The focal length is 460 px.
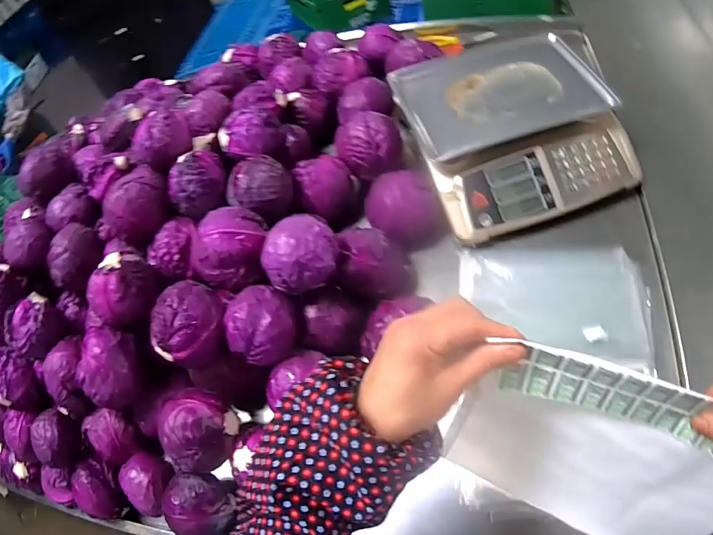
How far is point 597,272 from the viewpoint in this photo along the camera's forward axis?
0.624 metres

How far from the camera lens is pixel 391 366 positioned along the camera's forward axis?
0.905 ft

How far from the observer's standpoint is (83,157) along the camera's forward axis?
799 mm

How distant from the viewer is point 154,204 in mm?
665

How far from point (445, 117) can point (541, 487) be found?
1.879 ft

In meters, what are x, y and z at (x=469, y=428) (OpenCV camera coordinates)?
(0.103, 0.150, 0.398)

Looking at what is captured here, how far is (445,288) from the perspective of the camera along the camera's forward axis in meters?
0.677

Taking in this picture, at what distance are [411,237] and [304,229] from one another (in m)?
0.185

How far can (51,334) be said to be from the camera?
2.325ft

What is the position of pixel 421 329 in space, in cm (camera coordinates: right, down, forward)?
(4.0, 3.8, 27.6)

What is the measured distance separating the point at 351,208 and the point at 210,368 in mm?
357

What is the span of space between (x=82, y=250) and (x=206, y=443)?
410 mm

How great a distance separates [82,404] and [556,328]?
0.784m

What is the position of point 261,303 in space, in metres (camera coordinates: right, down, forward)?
(-0.123, 0.043, 0.577)

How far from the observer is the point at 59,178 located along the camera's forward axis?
77.2 cm

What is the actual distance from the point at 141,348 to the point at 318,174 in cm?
39.7

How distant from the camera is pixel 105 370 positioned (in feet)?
1.920

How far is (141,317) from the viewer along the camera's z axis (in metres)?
0.645
